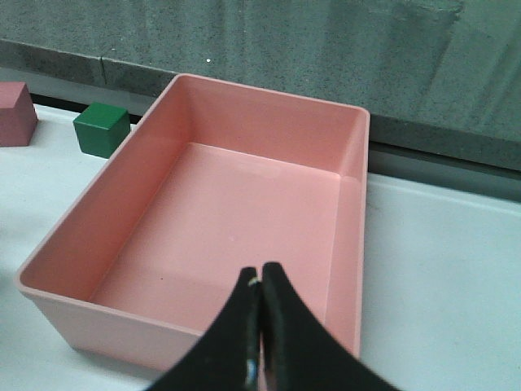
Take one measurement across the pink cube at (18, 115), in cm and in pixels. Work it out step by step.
Physical size ≈ 8.2 cm
Edge pixels: (18, 82), (18, 146)
Size in the image = 146 − 82 = 64 px
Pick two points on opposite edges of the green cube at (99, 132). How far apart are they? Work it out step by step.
Physical size ≈ 6.7 cm
Edge pixels: (95, 154), (106, 104)
Size in the image = √((106 − 95)² + (154 − 104)²) = 51 px
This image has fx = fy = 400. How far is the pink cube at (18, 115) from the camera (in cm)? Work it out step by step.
Depth = focal length × physical size / size in the image = 400 × 8.2 / 64 = 51.2 cm
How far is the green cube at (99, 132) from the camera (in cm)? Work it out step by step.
Depth = focal length × physical size / size in the image = 400 × 6.7 / 51 = 52.5 cm
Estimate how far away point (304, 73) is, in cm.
55.2
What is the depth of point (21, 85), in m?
0.525
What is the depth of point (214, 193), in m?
0.491
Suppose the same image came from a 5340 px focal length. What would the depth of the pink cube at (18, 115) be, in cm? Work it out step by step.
Depth = focal length × physical size / size in the image = 5340 × 8.2 / 64 = 684.2 cm
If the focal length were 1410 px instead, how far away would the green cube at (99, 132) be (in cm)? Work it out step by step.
Depth = focal length × physical size / size in the image = 1410 × 6.7 / 51 = 185.2 cm
